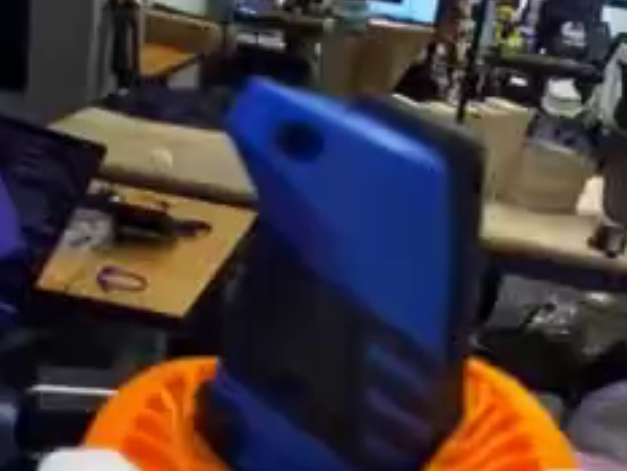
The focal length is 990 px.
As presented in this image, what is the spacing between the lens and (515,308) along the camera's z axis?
307.0 centimetres

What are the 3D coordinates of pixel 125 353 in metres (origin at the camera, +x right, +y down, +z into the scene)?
(-0.272, 0.172, 1.415)

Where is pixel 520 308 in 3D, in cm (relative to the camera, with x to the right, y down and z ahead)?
(64.6, 22.9, 306.5)

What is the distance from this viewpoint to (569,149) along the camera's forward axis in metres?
2.331

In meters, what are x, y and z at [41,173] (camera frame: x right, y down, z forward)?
(-0.285, -0.064, 1.037)

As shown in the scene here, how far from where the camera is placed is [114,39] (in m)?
2.991

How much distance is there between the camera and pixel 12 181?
1.043m

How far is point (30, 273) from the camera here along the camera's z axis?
0.990 meters

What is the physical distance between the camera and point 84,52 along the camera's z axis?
2831 millimetres

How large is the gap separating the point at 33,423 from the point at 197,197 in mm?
1655

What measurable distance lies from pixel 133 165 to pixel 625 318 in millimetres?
1668

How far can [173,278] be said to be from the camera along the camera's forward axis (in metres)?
1.429

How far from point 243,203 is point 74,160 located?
2.875 ft

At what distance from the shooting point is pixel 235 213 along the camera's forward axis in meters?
1.761

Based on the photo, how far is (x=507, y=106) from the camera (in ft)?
7.647
